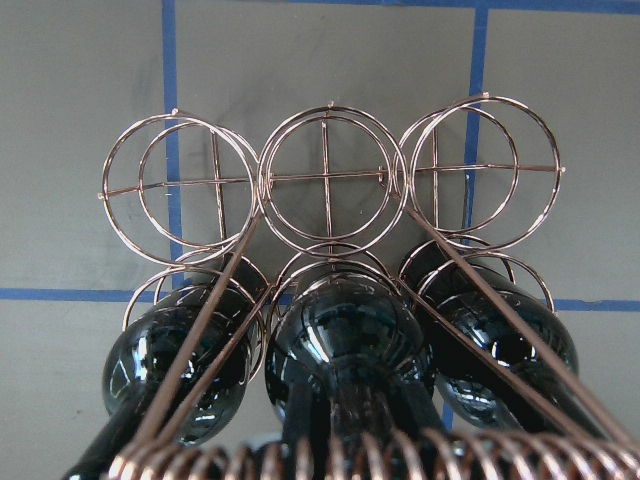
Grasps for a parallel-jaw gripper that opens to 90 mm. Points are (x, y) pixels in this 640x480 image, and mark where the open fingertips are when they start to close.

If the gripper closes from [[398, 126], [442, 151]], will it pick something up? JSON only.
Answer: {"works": false, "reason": "blocked"}

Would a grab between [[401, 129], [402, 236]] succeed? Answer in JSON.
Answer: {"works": false, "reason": "blocked"}

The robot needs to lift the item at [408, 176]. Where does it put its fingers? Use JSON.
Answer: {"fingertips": [[407, 235], [437, 188]]}

